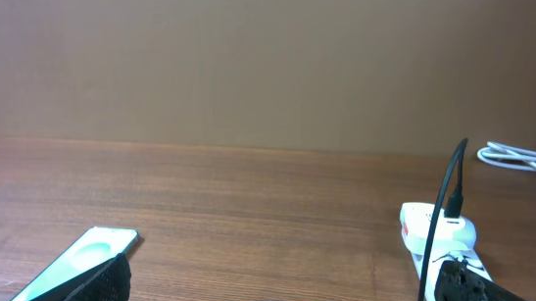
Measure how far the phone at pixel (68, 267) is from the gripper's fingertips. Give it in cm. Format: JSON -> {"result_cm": 35.0}
